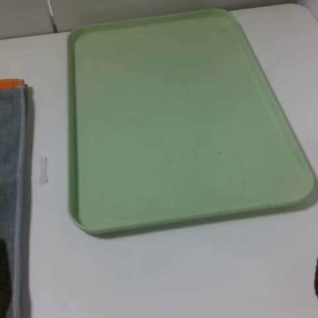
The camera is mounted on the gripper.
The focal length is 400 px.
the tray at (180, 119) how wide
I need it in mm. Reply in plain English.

Measured across, the tray at (180, 119) comes to 266mm.

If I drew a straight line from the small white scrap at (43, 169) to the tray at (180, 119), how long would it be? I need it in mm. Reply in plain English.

distance from the small white scrap at (43, 169) to the tray at (180, 119) is roughly 181mm

